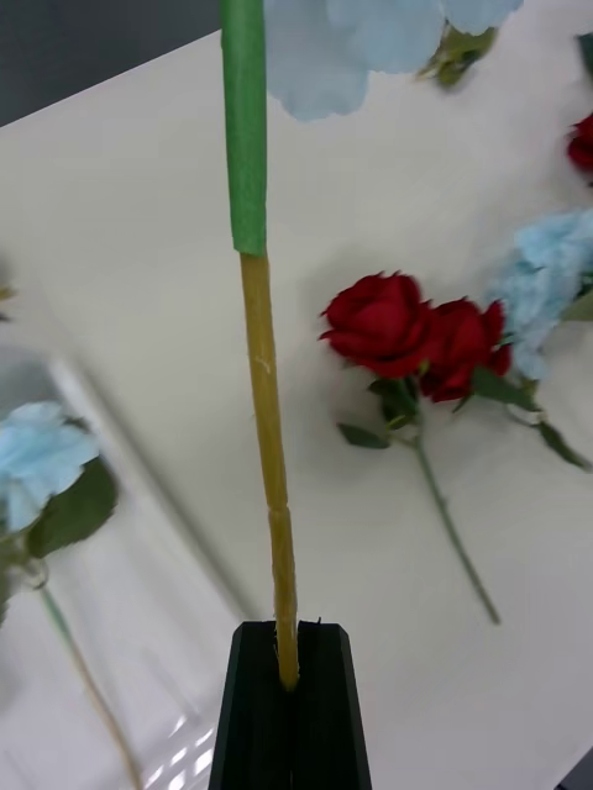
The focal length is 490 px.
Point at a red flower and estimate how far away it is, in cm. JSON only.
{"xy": [463, 338], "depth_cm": 37.7}
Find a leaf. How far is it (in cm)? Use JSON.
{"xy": [93, 498], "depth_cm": 34.7}
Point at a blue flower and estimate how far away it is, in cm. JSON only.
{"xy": [37, 453], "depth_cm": 27.6}
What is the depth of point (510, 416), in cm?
44.9
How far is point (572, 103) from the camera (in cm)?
49.8
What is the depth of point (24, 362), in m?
0.32
